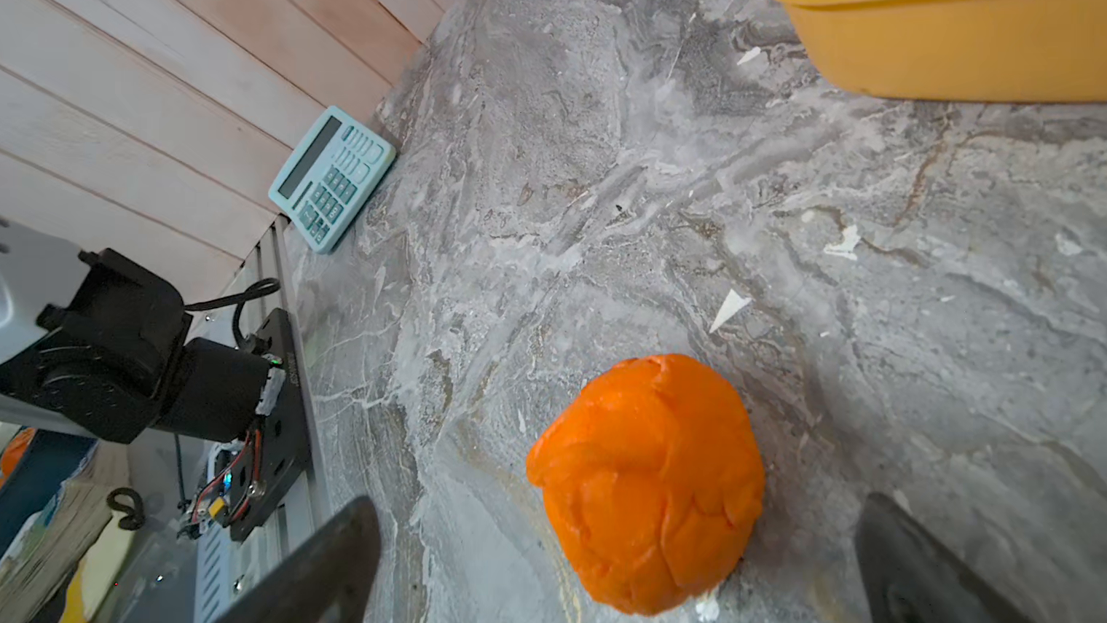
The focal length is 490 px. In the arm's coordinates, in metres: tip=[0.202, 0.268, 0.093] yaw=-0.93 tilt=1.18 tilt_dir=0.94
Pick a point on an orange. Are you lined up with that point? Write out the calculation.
Orange: pixel (644, 465)
Where the gripper would land if it went straight down: (713, 544)
Error right in the picture: about -0.009 m
Error up in the picture: about 0.015 m
Picture right, in the arm's axes = (cos(yaw), sin(yaw)) = (cos(-0.93), sin(-0.93)) = (0.598, -0.802)
Picture up, in the arm's axes = (-sin(yaw), cos(yaw)) = (0.802, 0.598)
Move = error right * picture right + error up * picture up = -0.009 * (0.598, -0.802) + 0.015 * (0.802, 0.598) = (0.007, 0.016) m
Target = tip + move = (0.202, 0.268) + (0.007, 0.016) = (0.209, 0.284) m
Length of the move = sqrt(0.007^2 + 0.016^2) = 0.017 m
Lined up (within 0.02 m)? 0.017 < 0.02, so yes
